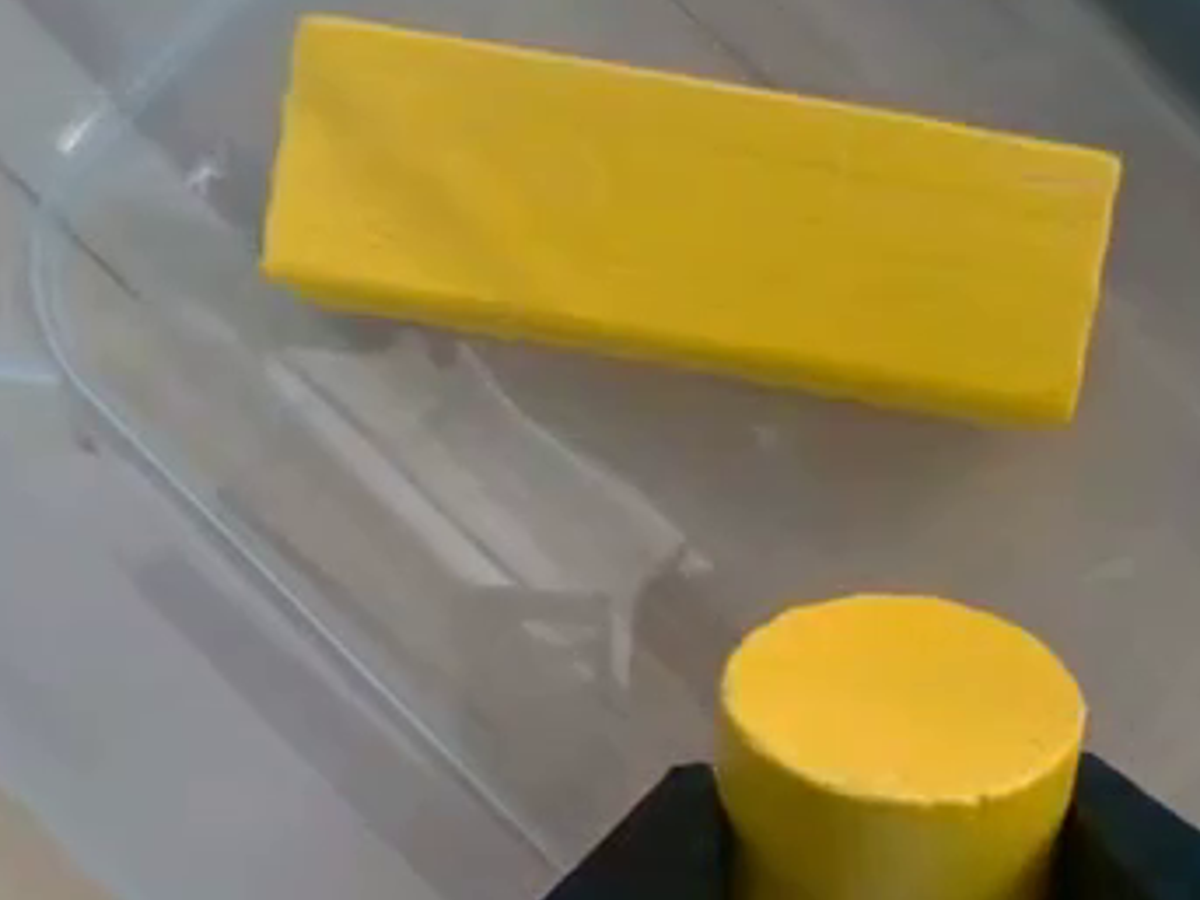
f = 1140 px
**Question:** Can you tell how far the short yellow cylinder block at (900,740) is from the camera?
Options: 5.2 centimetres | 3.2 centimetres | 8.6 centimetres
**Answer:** 8.6 centimetres

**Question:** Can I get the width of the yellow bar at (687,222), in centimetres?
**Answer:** 3.0 centimetres

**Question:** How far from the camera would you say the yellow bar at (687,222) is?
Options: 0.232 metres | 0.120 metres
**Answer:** 0.120 metres

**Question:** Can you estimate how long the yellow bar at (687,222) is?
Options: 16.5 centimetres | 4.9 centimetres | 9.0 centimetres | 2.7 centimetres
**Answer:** 9.0 centimetres

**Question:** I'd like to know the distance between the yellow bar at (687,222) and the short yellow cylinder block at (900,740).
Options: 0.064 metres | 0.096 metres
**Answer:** 0.064 metres

